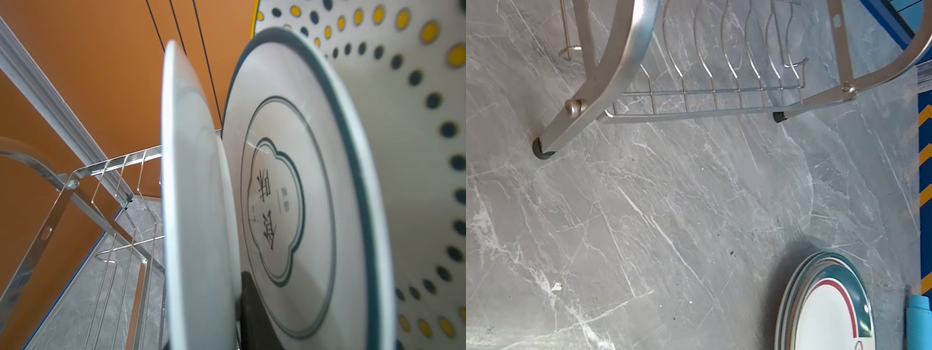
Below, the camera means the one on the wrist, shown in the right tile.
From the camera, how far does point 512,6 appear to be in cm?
22.0

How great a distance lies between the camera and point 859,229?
1.865 ft

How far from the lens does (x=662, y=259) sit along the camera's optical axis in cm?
28.9

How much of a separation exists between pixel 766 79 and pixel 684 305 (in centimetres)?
27.7

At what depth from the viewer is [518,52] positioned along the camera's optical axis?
218mm

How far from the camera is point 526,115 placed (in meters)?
0.216

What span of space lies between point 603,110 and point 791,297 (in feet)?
0.959

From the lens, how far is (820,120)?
0.527 meters

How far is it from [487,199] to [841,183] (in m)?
0.494

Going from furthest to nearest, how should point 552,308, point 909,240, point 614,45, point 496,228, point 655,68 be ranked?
point 909,240, point 655,68, point 552,308, point 496,228, point 614,45

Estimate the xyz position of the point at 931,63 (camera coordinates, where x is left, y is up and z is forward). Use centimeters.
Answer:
(-45.7, 20.9, 86.7)

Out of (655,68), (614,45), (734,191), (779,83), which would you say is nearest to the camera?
(614,45)

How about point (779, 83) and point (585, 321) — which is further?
point (779, 83)

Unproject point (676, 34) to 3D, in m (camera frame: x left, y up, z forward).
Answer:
(0.026, 0.129, 0.341)

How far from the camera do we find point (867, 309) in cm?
46.9

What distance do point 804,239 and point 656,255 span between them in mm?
240

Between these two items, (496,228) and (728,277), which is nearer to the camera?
(496,228)

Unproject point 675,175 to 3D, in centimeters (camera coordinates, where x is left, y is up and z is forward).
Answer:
(2.5, -0.1, 31.4)

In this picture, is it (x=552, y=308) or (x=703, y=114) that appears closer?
(x=552, y=308)

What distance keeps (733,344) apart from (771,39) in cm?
34.5

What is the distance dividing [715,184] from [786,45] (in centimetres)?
23.3

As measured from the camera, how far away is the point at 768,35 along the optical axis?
1.516 ft

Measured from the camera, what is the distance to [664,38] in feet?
1.076
